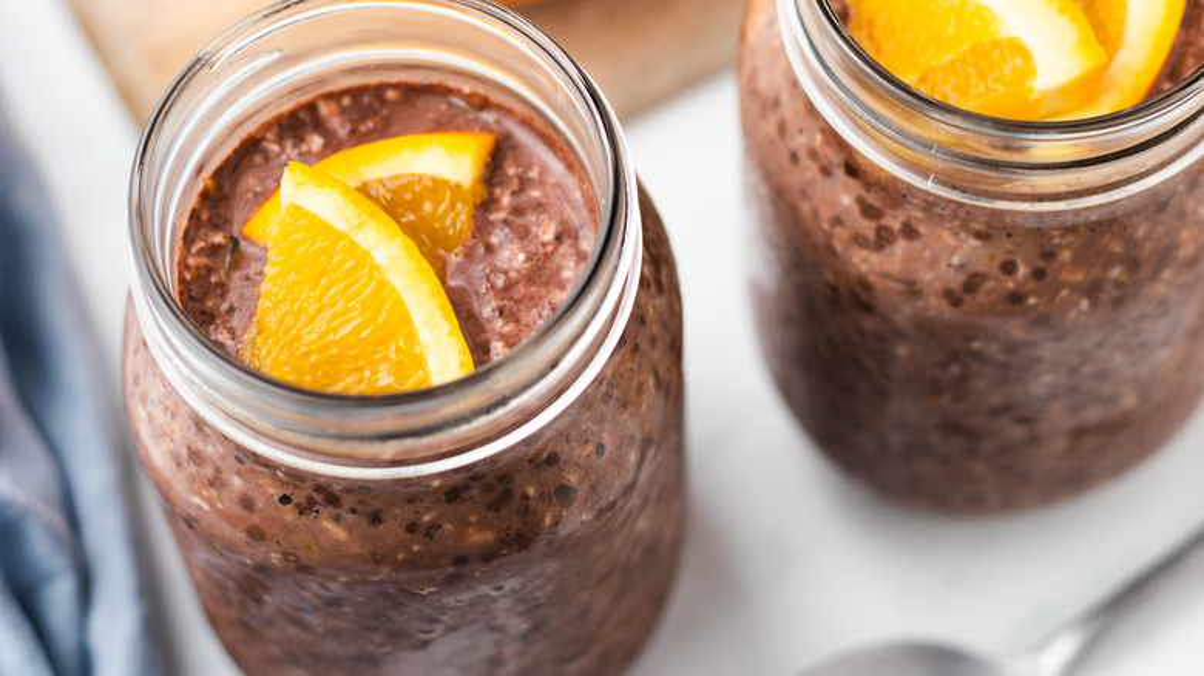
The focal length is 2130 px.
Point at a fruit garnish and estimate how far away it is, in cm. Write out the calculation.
Pixel: (409, 187)
Opposite edges: (243, 227), (483, 175)
Size in the image = √((483 - 243)² + (227 - 175)²) = 246 px
Physical size ≈ 3.6 cm
Distance from the camera = focal length × physical size / size in the image = 2130 × 3.6 / 246 = 31.2 cm
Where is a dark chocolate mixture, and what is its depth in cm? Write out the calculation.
Pixel: (479, 273)
Opposite edges: (192, 212), (596, 215)
Size in the image = √((596 - 192)² + (215 - 212)²) = 404 px
Physical size ≈ 5.9 cm
Distance from the camera = focal length × physical size / size in the image = 2130 × 5.9 / 404 = 31.1 cm
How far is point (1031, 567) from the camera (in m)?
0.387
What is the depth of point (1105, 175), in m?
0.300
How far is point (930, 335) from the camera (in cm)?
32.7
